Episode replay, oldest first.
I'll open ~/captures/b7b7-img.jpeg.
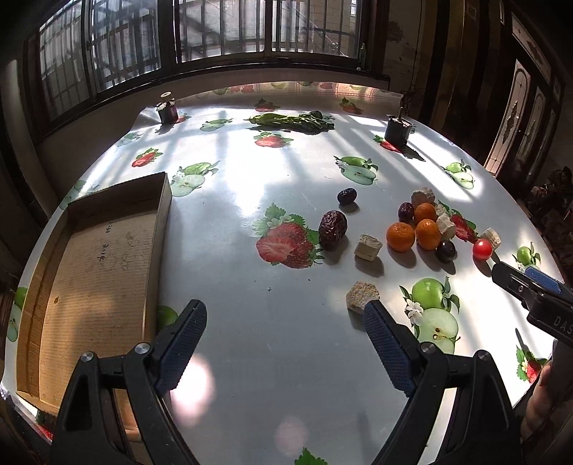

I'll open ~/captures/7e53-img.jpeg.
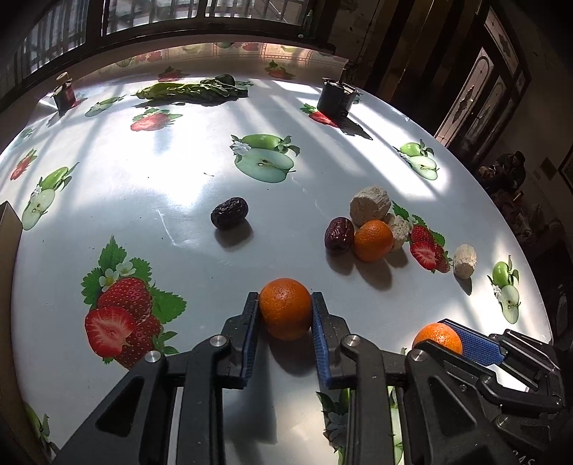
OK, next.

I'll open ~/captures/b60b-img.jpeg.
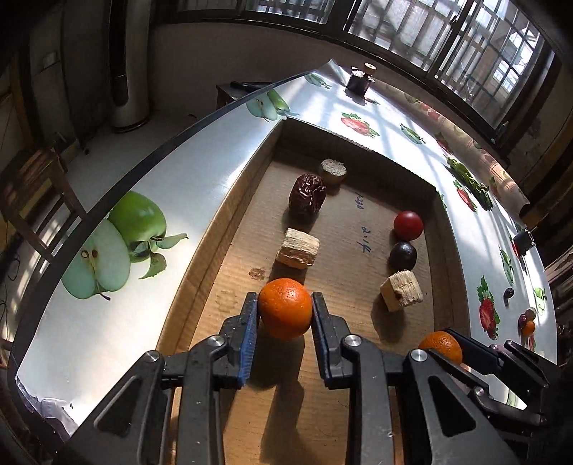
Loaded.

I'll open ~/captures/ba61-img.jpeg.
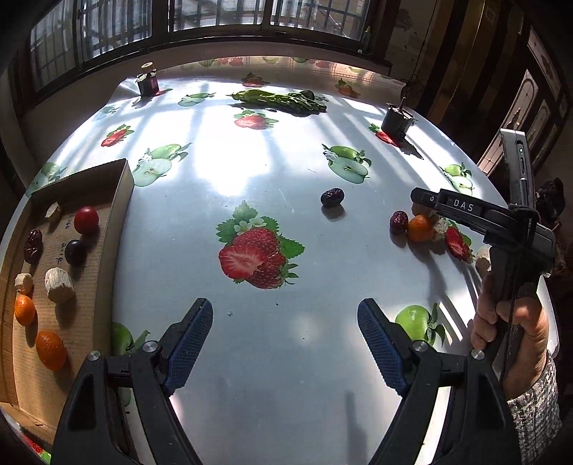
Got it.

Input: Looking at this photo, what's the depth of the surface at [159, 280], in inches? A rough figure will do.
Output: 6
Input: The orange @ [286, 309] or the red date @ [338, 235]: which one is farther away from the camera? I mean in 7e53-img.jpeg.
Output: red date
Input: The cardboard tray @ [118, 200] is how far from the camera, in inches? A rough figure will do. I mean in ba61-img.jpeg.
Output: 7
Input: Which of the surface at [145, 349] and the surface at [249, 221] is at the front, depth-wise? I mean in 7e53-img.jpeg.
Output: surface at [145, 349]
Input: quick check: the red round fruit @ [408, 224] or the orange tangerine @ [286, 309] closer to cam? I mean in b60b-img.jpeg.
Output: orange tangerine
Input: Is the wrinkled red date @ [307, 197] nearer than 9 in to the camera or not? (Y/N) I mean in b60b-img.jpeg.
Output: Y
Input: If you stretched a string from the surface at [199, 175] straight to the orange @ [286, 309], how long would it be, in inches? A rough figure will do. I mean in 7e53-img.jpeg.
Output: 5
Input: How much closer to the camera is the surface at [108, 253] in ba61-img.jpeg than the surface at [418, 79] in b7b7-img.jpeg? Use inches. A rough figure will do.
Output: 32
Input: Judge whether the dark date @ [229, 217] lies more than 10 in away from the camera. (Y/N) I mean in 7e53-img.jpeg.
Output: N
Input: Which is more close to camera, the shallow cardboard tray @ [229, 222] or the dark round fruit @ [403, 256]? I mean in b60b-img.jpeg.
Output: shallow cardboard tray
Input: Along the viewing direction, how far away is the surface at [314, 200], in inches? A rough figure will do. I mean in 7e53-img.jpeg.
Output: 7
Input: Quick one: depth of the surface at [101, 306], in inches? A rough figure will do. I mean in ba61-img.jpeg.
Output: 5
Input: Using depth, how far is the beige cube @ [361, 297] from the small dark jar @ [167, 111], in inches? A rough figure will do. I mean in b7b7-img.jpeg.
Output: 26
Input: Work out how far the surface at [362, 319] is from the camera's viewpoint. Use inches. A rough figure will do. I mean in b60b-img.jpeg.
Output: 6
